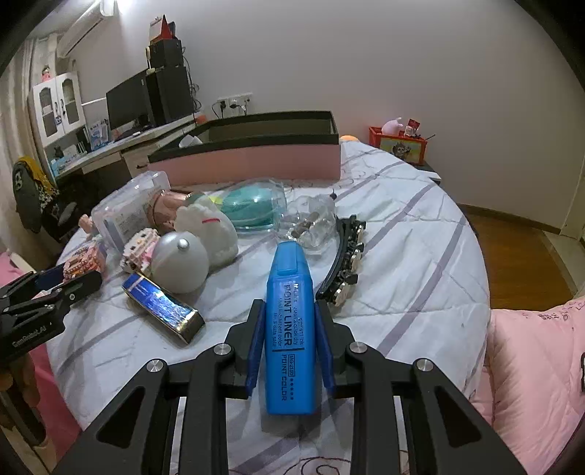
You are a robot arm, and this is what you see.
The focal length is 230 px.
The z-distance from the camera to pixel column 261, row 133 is 17 in.
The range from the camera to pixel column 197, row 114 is 48 in.
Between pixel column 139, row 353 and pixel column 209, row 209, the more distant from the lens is pixel column 209, row 209.
